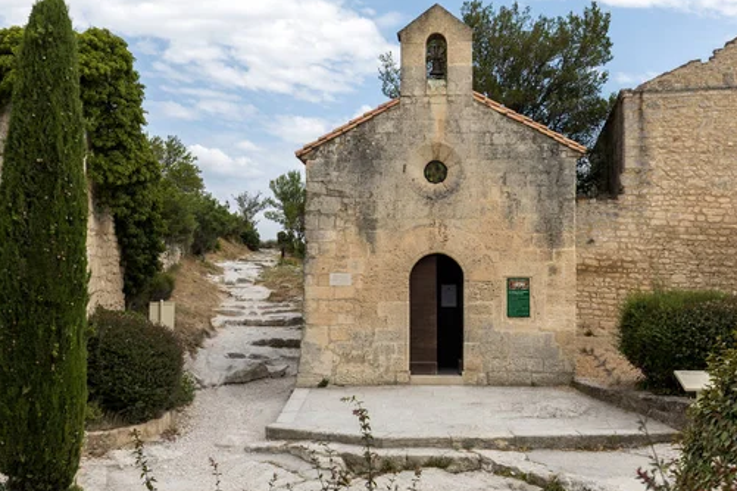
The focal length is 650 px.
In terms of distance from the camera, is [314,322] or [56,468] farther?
[314,322]

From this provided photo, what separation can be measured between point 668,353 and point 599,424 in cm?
152

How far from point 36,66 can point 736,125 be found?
14659 mm

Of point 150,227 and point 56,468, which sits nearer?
point 56,468

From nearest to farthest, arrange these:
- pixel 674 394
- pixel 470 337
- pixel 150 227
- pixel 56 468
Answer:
pixel 56 468
pixel 674 394
pixel 470 337
pixel 150 227

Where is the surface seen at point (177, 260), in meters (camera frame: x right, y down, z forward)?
(-6.40, 0.52, 22.08)

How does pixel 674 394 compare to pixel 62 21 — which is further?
pixel 674 394

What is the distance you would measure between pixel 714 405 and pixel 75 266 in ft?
15.4

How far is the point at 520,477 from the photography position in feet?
22.1

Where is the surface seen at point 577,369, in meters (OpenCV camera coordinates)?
(3.98, 2.37, 12.21)

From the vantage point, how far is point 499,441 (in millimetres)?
7659

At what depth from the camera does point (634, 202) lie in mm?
14966

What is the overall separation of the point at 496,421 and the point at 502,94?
12.9 m

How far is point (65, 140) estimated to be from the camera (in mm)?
5264

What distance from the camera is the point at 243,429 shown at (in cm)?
902

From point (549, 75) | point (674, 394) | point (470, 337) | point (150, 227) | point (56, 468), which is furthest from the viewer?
point (549, 75)

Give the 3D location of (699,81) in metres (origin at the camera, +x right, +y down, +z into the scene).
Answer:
(7.71, -3.82, 14.90)

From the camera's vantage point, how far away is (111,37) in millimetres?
12245

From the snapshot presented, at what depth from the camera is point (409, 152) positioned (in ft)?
36.4

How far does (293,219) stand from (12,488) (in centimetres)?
2645

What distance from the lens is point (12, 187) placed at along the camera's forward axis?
510cm

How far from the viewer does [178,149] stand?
32.5 metres

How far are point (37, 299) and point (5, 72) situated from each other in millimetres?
7037
